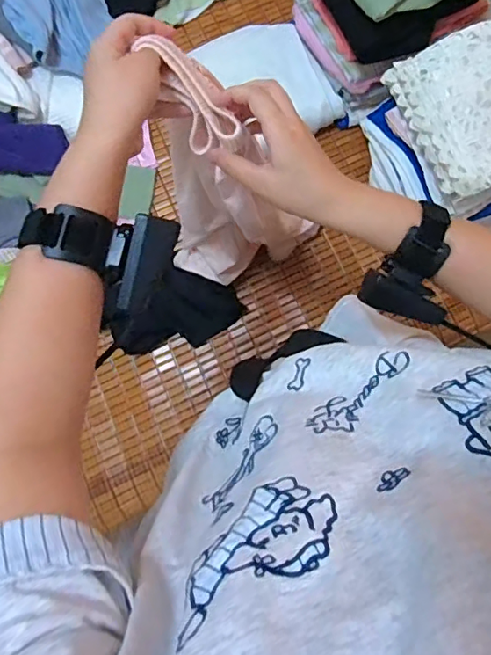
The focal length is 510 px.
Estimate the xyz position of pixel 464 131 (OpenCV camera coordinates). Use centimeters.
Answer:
(29.9, -26.9, 63.2)

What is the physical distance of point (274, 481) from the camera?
0.885 ft

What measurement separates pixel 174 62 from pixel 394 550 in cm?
35.5

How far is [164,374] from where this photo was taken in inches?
35.25

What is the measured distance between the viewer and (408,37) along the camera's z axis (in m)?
0.710

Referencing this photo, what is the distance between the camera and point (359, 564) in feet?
0.734

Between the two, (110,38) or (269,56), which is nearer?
(110,38)

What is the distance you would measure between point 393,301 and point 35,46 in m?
0.786

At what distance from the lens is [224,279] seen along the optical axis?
2.704 feet

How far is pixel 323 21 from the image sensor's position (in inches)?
30.90

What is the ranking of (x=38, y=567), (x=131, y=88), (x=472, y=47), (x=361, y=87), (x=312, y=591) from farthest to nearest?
(x=361, y=87) > (x=472, y=47) > (x=131, y=88) > (x=38, y=567) > (x=312, y=591)

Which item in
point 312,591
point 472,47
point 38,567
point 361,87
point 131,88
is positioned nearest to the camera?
point 312,591

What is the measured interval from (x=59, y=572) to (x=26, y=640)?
2.6 cm

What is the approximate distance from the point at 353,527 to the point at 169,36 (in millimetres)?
378

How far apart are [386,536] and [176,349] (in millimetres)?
694

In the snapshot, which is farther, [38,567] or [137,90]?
[137,90]

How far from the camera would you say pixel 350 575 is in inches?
8.69

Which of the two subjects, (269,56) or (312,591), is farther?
(269,56)

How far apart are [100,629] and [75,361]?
14.7cm

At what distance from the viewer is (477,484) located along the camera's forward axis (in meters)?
0.231

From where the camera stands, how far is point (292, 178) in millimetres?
376

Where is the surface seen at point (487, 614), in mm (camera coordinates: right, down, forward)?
(80, 89, 183)

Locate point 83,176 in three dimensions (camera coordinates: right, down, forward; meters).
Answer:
(-0.108, -0.106, 0.343)
